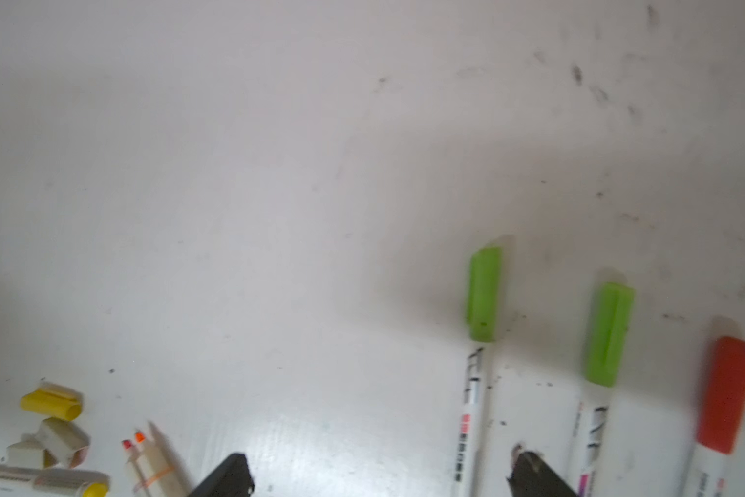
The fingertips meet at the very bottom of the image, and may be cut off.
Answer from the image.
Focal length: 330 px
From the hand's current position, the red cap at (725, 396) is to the right.
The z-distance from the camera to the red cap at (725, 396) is 12.9 cm.
